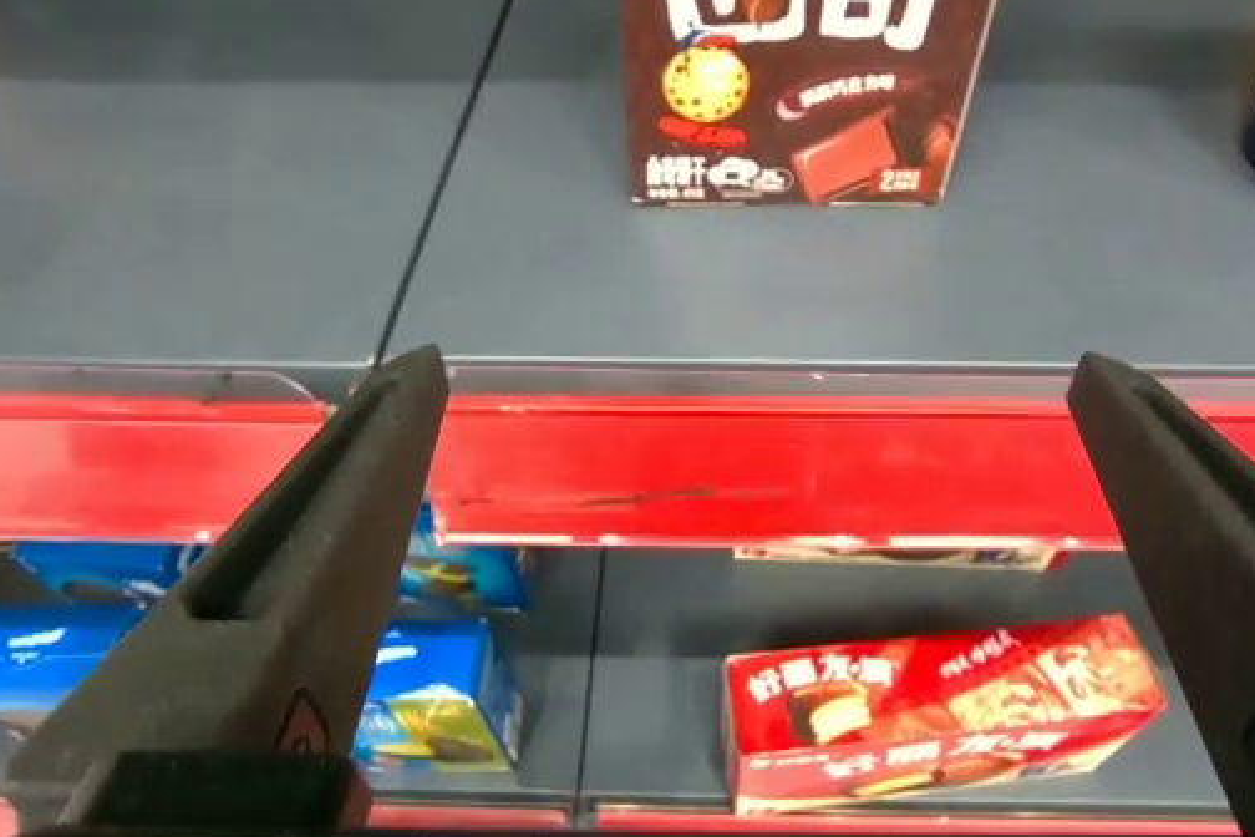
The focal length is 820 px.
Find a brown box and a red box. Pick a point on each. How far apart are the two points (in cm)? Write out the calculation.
Brown box: pixel (800, 51), depth ≈ 20.2 cm
Red box: pixel (867, 721), depth ≈ 44.3 cm
Offset across the image ≈ 27.0 cm
Depth offset = 44.3 − 20.2 = 24.1 cm
Total distance = √(offset across the image² + depth offset²) = √(27.0² + 24.1²) = 36.2 cm
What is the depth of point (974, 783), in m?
0.51
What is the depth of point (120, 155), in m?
0.26
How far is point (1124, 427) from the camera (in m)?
0.11
